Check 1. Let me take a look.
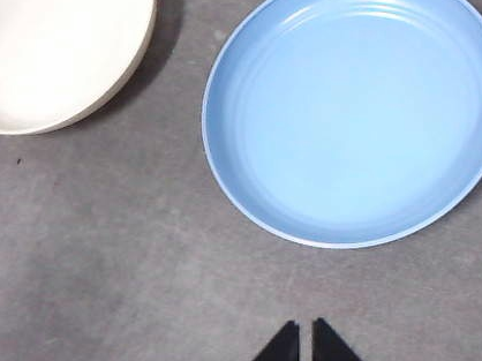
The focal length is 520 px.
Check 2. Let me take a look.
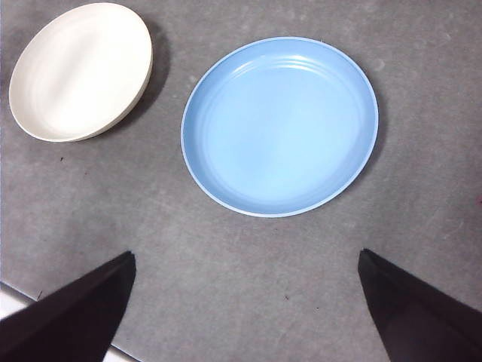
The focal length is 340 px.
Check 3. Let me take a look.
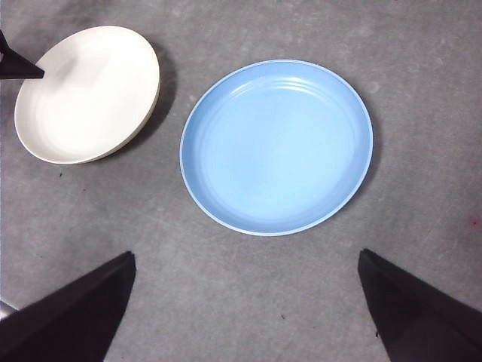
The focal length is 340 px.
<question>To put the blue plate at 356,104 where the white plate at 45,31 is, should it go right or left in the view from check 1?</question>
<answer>left</answer>
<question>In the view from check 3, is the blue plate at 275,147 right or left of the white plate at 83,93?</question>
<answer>right</answer>
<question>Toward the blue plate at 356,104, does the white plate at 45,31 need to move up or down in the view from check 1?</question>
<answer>down</answer>
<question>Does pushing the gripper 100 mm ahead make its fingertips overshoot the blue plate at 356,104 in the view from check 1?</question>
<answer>no</answer>
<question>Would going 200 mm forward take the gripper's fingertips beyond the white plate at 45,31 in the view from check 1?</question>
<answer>no</answer>
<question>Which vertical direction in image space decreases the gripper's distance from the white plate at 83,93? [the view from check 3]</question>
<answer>up</answer>
